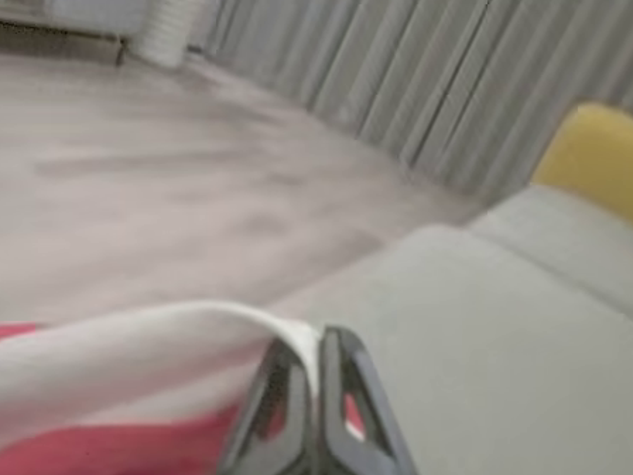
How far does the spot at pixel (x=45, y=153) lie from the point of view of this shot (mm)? Approximately 1861 mm.
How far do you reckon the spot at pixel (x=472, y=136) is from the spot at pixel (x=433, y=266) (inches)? Approximately 101.0 in.
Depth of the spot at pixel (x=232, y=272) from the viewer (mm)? Approximately 1650 mm.
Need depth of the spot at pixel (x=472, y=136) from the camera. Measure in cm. Approximately 354.6 cm.
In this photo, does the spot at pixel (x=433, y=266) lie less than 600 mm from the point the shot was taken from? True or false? False.
